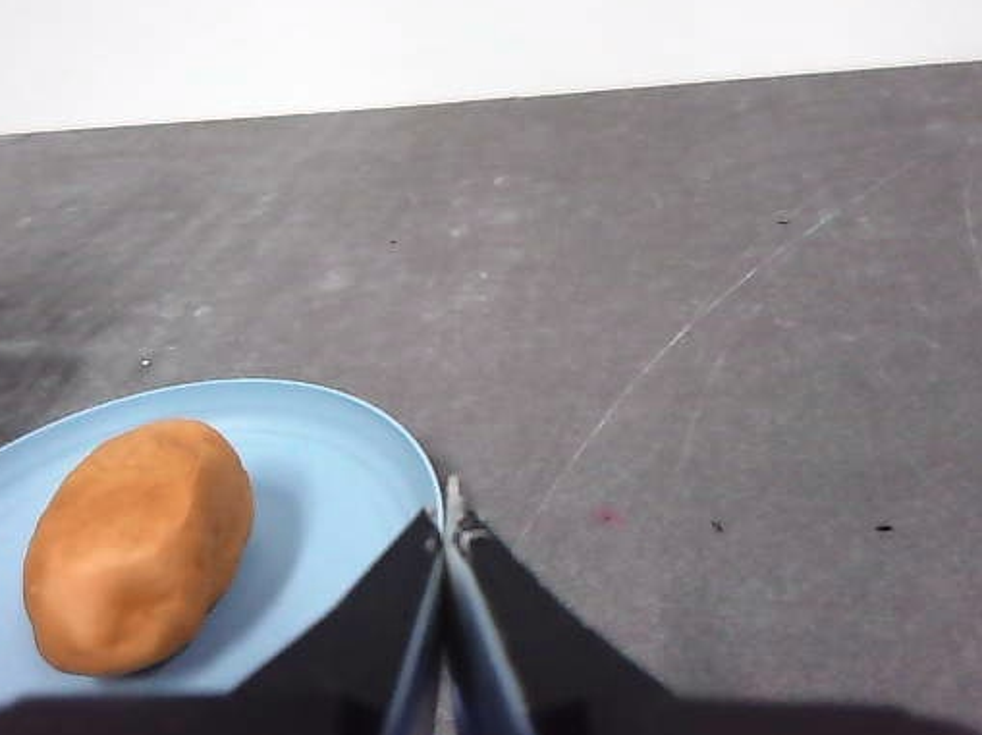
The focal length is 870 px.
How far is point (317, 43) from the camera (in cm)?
76.1
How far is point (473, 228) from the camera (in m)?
0.53
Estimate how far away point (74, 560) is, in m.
0.24
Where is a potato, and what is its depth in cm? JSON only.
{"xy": [137, 541], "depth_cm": 24.4}
